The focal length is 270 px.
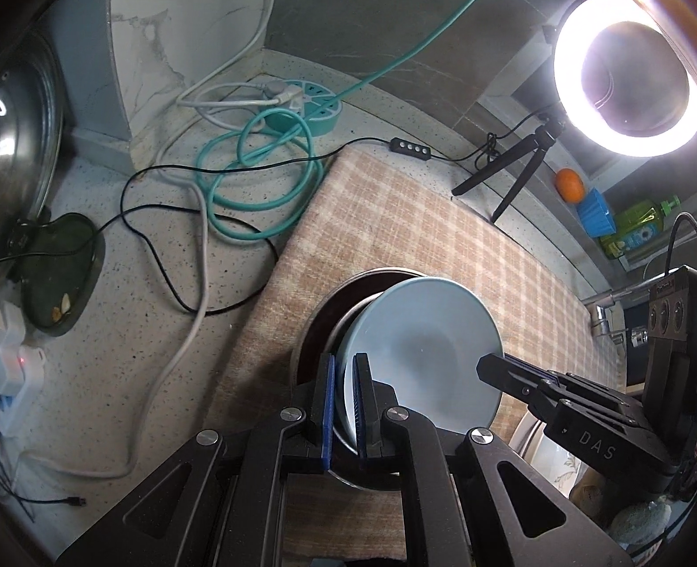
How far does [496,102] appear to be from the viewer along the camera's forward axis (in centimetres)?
39.8

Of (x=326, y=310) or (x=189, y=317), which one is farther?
(x=189, y=317)

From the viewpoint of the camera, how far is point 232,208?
0.261 metres

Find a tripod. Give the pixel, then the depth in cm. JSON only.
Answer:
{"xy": [541, 137], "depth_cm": 26.3}

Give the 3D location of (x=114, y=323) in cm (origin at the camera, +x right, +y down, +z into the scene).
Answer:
(-21.9, 3.6, 18.3)

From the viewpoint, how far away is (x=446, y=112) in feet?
1.211

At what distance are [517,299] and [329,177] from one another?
29.2 centimetres

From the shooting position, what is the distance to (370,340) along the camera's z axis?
0.491 ft

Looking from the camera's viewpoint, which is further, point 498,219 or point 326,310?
point 498,219

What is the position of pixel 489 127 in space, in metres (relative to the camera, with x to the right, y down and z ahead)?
(0.258, -0.285, 0.387)

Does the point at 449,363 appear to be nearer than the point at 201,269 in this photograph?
Yes

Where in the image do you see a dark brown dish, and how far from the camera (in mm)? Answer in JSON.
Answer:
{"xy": [331, 306], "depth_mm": 155}

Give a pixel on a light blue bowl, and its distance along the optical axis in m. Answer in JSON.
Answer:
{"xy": [426, 346], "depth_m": 0.165}

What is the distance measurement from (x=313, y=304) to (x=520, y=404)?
0.948 feet

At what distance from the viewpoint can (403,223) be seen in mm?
290

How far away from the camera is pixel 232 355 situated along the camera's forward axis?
0.189 meters

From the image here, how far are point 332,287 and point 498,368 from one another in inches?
5.87

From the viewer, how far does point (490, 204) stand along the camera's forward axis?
0.433m

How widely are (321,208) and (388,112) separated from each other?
0.278 m

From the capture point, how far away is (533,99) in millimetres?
360
